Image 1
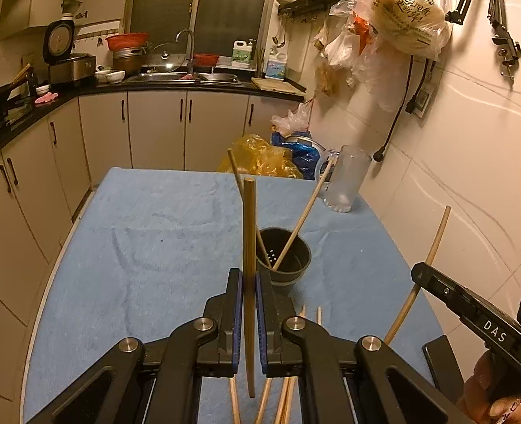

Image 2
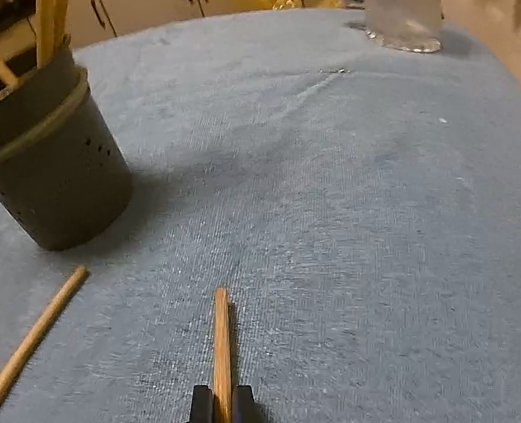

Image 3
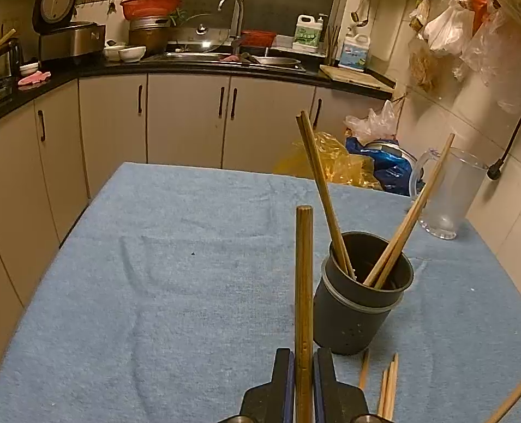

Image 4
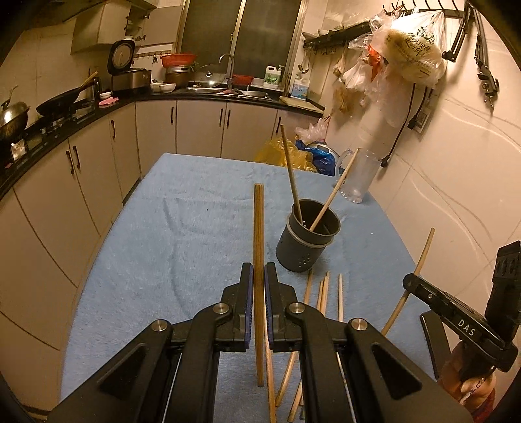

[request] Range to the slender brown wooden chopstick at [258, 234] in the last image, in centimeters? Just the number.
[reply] 11.0
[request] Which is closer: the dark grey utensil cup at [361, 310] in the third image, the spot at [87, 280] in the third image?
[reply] dark grey utensil cup at [361, 310] in the third image
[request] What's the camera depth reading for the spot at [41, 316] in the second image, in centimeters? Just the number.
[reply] 15.2
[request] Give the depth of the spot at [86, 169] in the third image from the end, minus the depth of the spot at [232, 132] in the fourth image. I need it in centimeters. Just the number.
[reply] -122.1
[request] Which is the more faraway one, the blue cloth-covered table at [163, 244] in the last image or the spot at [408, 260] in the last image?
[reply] spot at [408, 260] in the last image
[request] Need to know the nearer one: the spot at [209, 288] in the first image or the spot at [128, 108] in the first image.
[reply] spot at [209, 288] in the first image
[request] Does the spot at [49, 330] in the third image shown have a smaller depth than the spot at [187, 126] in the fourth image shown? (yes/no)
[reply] yes
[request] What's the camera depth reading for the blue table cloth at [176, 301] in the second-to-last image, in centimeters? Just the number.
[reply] 34.6
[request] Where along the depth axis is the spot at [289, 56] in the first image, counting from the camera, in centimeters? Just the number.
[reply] 152.9
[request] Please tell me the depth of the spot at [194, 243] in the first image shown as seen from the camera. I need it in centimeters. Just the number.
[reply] 42.3
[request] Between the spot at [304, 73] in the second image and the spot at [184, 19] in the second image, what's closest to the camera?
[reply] spot at [304, 73] in the second image
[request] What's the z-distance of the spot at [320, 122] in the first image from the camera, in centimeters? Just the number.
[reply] 118.9
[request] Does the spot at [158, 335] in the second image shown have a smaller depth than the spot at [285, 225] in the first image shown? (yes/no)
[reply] yes
